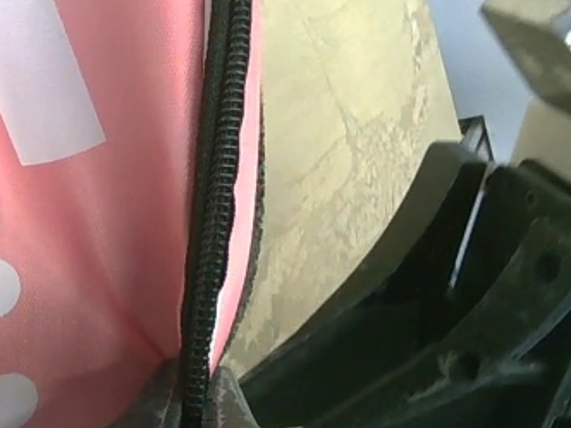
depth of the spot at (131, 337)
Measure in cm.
about 13.0 centimetres
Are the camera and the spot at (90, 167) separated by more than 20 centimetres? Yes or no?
no
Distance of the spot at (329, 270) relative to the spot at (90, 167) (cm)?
about 27.5 centimetres
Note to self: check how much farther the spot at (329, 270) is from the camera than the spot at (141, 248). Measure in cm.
about 26.8 centimetres
